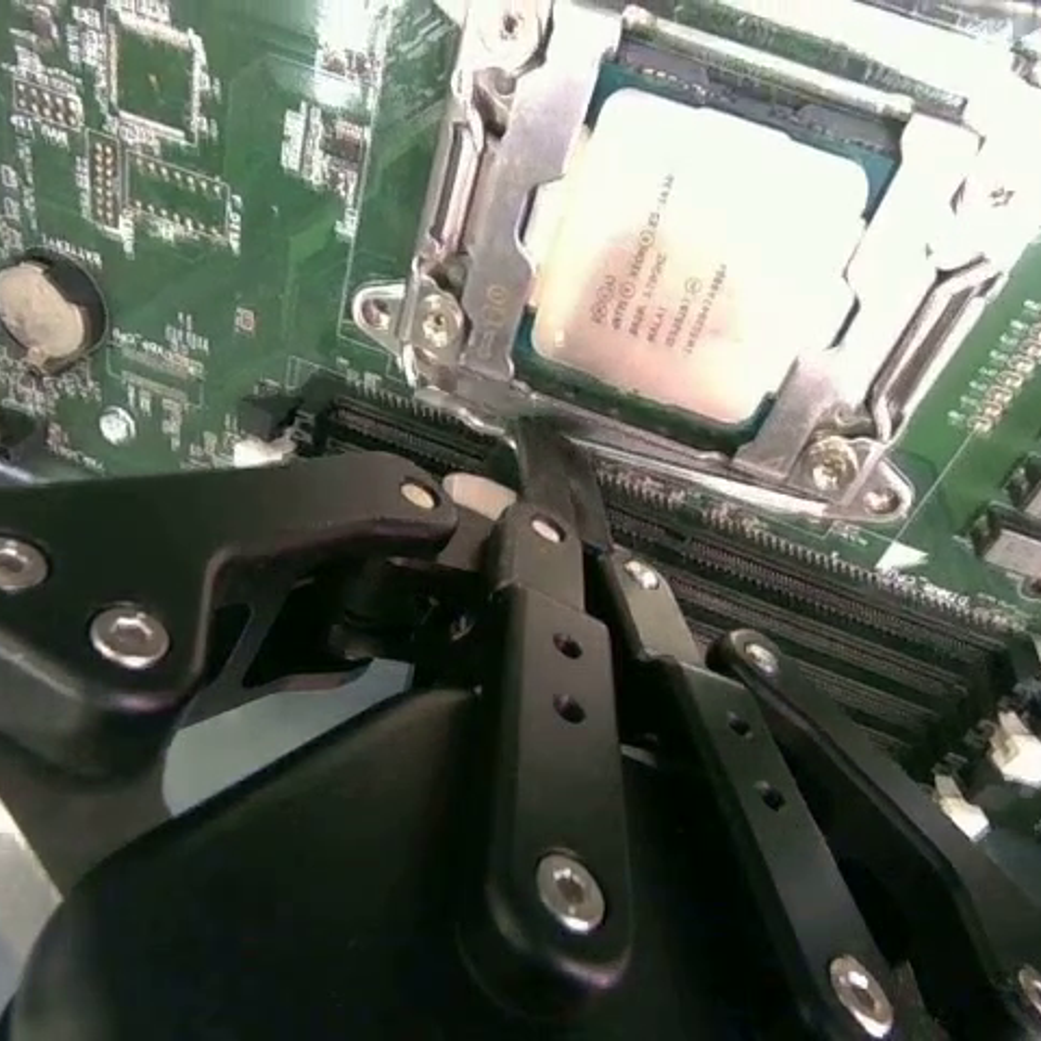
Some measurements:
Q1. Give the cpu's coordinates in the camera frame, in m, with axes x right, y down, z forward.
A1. (0.036, -0.037, 0.127)

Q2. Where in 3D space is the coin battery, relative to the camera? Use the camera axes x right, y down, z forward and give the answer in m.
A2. (-0.085, -0.040, 0.169)

